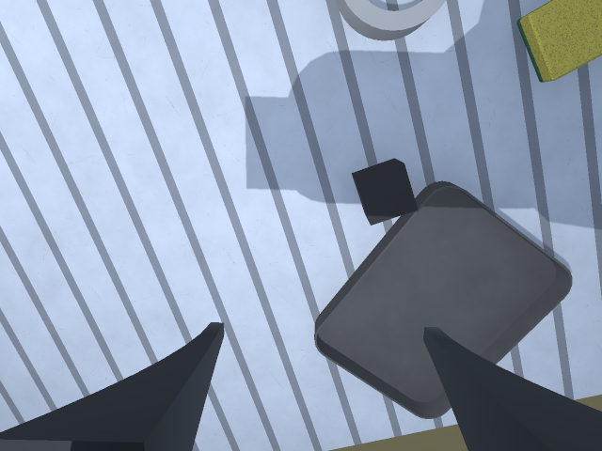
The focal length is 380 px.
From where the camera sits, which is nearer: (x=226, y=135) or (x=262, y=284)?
(x=226, y=135)

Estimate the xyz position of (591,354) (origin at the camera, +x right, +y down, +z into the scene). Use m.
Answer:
(0.368, 0.164, 0.479)

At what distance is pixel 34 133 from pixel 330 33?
351 mm

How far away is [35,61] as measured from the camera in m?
0.41

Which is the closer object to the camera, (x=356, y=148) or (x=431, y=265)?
(x=356, y=148)

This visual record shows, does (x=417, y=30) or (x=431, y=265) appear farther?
(x=431, y=265)

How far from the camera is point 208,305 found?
19.03 inches

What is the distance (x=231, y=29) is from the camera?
0.39m

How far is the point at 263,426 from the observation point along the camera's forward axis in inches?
20.93

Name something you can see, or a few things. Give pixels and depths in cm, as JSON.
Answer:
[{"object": "block", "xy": [385, 191], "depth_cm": 38.2}, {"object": "sponge", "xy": [562, 36], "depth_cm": 36.0}, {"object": "tray", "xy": [443, 288], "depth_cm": 46.0}]

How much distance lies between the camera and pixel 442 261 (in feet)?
1.48

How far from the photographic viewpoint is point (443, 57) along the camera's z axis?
393 mm

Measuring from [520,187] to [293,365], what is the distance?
354 millimetres

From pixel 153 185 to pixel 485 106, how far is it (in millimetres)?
380

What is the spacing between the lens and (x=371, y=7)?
34.0cm

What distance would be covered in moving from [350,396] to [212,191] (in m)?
0.33

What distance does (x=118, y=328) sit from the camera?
0.50 m

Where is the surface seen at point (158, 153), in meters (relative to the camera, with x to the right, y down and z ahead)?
(-0.163, -0.082, 0.433)
